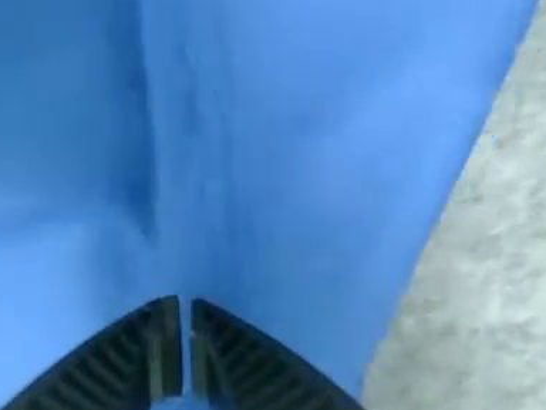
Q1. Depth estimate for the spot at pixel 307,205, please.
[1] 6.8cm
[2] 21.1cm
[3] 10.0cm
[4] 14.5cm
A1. [4]

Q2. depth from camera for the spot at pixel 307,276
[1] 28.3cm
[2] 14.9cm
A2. [2]

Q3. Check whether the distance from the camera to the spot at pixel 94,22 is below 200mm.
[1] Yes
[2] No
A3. [1]

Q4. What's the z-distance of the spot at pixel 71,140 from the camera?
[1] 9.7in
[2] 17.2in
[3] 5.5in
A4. [3]

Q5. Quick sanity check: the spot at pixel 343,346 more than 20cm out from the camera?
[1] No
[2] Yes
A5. [1]

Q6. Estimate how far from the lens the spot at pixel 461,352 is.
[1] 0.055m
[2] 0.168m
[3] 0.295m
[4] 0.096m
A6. [2]

